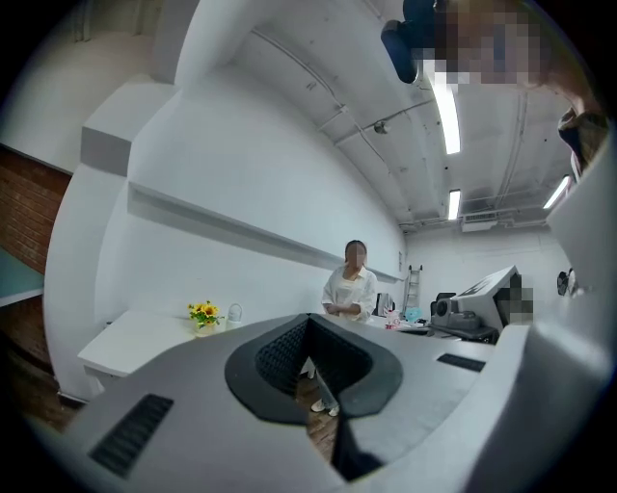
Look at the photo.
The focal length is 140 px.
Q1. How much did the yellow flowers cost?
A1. The photo can't show that.

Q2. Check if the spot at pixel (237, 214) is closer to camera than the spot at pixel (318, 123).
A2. yep

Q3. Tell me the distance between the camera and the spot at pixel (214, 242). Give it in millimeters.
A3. 889 mm

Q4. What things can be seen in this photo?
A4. There are yellow flowers on a white surface, a person in white, a ladder, ceiling lights, a brick wall, and a large grey and black gripper in front.

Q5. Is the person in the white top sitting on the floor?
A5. No, they are standing.

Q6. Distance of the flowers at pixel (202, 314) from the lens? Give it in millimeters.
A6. 631 mm

